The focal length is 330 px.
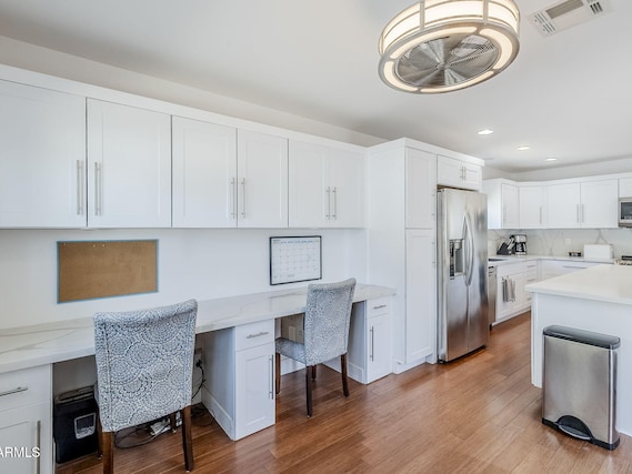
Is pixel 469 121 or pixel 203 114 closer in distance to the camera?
pixel 203 114

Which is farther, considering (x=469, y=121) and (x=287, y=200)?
(x=469, y=121)

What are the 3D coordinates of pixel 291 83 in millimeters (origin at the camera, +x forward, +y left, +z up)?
(2570, 194, 1209)

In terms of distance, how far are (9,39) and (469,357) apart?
4.61 meters

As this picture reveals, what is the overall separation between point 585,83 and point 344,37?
2.03 meters

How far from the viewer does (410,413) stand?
8.16 feet

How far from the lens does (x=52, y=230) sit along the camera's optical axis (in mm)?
2090

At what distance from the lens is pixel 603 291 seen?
7.52 feet

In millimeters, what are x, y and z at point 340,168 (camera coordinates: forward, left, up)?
(3204, -239, 677)

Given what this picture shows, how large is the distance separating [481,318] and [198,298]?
3.07 metres

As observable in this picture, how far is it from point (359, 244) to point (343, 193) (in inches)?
24.8

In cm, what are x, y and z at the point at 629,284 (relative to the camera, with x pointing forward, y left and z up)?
(256, -246, -37)

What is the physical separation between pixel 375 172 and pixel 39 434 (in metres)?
3.10

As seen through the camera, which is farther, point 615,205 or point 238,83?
point 615,205

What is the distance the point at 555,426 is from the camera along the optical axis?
2.26 meters

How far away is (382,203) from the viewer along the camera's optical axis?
3294mm

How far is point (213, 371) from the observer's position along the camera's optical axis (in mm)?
2489

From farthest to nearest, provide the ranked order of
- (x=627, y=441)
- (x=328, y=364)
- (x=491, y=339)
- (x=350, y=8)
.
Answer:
(x=491, y=339) > (x=328, y=364) > (x=627, y=441) > (x=350, y=8)

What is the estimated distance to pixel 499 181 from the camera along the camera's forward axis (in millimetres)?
5373

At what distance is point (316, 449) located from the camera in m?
2.09

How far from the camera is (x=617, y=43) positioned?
2.02 meters

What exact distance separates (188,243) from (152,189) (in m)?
0.58

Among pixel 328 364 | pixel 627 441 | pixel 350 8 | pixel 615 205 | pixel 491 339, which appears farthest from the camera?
pixel 615 205
